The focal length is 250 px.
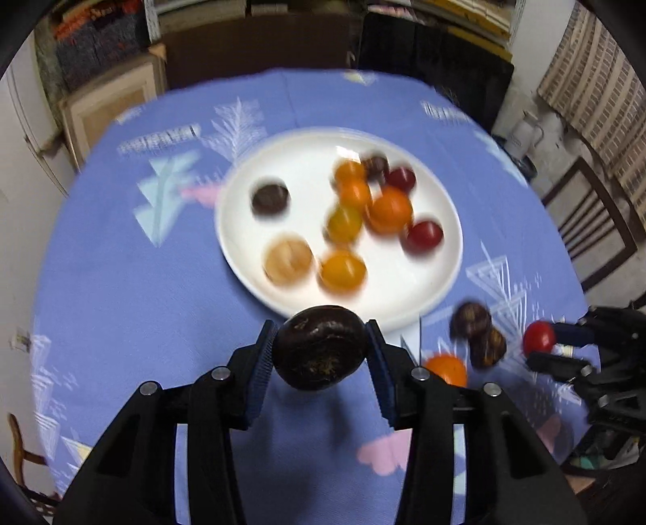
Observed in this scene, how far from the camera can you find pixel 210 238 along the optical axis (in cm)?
24.3

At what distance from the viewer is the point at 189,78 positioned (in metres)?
0.740

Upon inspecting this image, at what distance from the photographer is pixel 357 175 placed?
257 millimetres

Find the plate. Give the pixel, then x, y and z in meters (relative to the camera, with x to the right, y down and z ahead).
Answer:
(444, 283), at (0.112, 0.015, 0.203)

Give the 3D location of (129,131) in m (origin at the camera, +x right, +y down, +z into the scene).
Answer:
(-0.403, -0.285, 0.350)

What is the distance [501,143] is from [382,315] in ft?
4.917

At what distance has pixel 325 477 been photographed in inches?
5.82

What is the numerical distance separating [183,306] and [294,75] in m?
0.565

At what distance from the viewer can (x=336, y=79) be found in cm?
47.3

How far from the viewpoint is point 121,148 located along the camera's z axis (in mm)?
318

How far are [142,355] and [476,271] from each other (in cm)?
36.6

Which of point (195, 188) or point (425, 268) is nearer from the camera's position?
point (425, 268)

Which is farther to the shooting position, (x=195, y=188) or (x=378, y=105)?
(x=378, y=105)

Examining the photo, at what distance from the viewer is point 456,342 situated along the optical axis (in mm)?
212

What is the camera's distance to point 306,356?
99mm

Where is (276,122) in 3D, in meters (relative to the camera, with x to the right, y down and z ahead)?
(-0.073, -0.239, 0.360)

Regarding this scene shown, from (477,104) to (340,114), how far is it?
131.9 centimetres
